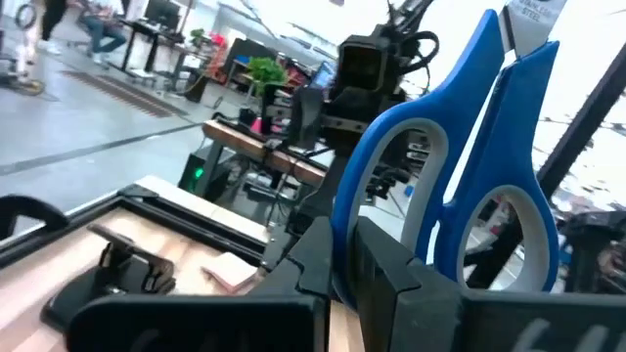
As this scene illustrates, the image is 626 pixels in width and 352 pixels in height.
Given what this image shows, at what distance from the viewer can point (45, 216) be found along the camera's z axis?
471 millimetres

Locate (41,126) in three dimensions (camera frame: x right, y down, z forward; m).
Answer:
(-2.272, -0.429, 2.600)

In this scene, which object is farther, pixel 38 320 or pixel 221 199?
pixel 221 199

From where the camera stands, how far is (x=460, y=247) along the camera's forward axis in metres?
0.112

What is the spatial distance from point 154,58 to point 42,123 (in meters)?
2.890

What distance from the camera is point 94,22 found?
15.748 feet

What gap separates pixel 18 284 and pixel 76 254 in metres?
0.082

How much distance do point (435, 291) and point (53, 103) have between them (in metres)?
4.083

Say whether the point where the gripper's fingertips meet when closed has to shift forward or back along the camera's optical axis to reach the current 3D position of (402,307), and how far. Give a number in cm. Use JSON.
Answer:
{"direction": "back", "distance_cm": 4.6}

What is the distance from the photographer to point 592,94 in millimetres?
548

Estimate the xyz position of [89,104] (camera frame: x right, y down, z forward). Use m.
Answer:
(-2.539, -0.835, 3.526)

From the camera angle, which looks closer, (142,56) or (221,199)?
(221,199)

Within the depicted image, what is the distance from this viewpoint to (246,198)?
8.995ft

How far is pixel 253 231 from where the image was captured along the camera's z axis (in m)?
0.754

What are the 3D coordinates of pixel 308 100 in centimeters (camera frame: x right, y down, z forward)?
(-0.7, -8.3, 33.8)

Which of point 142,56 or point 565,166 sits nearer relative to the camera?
point 565,166

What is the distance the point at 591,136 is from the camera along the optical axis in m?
0.555

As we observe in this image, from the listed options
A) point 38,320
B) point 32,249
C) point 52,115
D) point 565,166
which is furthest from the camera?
point 52,115

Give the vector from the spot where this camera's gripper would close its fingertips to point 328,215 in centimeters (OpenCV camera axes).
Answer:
(1.6, 5.4, 51.0)

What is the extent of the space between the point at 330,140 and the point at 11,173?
242.6 cm

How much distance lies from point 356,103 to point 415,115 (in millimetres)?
245

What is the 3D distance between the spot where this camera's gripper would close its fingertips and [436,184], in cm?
3.6

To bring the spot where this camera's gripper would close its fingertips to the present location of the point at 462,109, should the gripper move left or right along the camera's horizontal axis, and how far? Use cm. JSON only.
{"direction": "right", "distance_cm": 3.9}

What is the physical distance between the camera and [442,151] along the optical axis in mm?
108

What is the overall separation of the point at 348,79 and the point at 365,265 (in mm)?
285

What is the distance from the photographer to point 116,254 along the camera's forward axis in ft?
1.499

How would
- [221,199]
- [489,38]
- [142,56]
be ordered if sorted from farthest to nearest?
[142,56]
[221,199]
[489,38]
